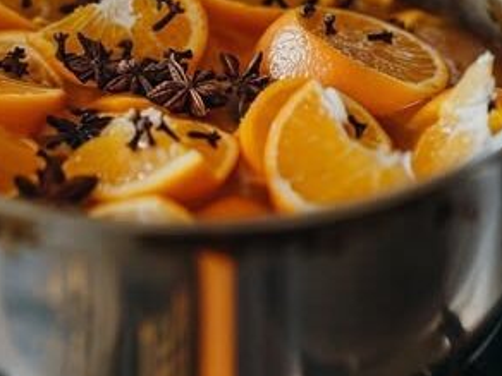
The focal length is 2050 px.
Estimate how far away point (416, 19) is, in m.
0.705
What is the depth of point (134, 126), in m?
0.601
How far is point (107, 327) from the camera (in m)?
0.520
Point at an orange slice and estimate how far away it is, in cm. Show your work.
Pixel: (355, 57)
Edges: (265, 33), (446, 81)
Size in the image = sqrt((446 - 265)**2 + (81 - 33)**2) = 187 px
Real size ~ 5.9 cm
Depth = focal length * real size / size in the image = 2050 * 5.9 / 187 = 64.7 cm
